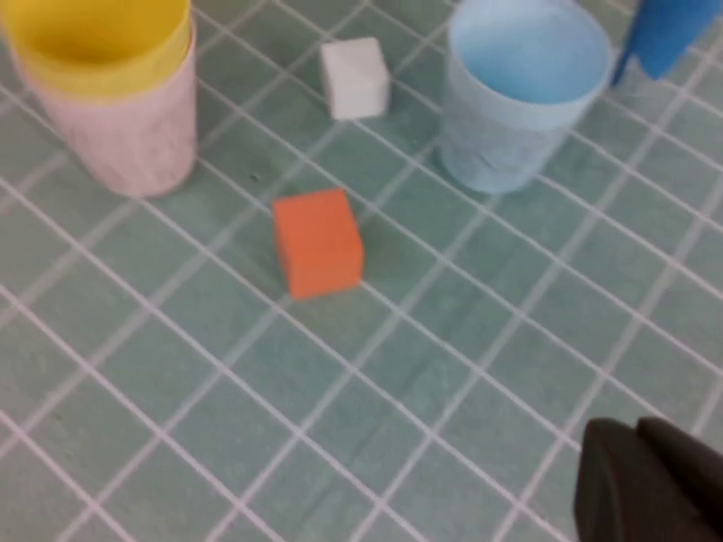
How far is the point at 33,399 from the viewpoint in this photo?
1.033 feet

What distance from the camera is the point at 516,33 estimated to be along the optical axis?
14.02 inches

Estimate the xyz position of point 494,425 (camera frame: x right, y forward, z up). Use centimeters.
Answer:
(6.7, 32.7, -6.9)

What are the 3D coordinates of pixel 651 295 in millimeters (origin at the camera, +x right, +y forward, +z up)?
(159, 367, -8)

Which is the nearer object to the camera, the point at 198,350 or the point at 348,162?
the point at 198,350

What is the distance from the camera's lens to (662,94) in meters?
0.436

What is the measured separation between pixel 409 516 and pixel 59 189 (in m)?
0.244

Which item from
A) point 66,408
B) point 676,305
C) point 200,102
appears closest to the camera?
point 66,408

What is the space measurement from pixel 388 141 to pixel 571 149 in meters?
0.110

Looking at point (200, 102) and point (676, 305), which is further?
point (200, 102)

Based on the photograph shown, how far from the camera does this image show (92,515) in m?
0.296

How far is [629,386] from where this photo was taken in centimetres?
34.1

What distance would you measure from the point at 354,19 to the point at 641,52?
0.175 meters

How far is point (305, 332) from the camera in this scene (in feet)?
1.115

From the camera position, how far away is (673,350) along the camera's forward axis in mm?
352

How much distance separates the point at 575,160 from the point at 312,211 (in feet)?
0.564

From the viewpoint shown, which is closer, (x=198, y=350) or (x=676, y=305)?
(x=198, y=350)

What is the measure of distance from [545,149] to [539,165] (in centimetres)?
2.2

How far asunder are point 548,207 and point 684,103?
13.0 centimetres

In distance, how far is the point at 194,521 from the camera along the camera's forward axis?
0.298 meters

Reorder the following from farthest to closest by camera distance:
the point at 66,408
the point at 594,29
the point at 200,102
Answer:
1. the point at 200,102
2. the point at 594,29
3. the point at 66,408

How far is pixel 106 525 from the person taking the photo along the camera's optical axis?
0.965ft

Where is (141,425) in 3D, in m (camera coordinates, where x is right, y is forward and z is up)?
(-0.097, 0.314, -0.066)
